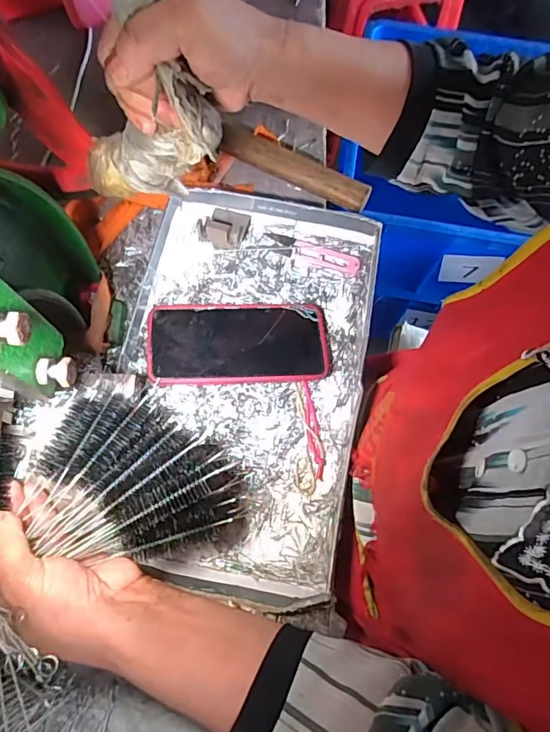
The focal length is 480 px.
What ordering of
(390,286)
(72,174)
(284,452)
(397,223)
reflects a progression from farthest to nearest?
(390,286) > (397,223) > (284,452) > (72,174)

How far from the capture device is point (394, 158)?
1.214ft

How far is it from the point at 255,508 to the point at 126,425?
143 mm

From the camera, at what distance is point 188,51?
9.83 inches

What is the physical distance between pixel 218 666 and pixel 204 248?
0.36 m

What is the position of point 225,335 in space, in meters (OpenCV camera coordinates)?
(-0.045, -0.028, 0.442)

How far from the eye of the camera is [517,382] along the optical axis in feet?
0.90

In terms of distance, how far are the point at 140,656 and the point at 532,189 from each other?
370mm

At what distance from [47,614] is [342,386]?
11.51 inches

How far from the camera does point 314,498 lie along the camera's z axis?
0.42 metres

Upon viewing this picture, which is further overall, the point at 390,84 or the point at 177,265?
the point at 177,265

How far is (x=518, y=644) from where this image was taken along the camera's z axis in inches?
8.94

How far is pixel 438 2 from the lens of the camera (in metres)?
1.03

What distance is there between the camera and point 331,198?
505mm

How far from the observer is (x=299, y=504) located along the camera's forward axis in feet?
1.37

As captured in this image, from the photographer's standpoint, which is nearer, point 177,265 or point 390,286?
point 177,265

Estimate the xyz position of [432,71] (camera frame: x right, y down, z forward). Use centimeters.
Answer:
(10.7, -20.1, 32.9)

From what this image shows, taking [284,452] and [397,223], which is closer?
[284,452]

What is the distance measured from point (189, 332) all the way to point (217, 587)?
214 mm

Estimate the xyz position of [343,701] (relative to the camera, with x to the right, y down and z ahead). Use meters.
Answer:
(0.039, 0.192, 0.277)

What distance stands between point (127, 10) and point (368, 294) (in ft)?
1.04

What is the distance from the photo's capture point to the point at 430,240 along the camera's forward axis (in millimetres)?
789

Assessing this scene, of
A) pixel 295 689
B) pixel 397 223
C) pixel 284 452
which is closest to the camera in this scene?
pixel 295 689
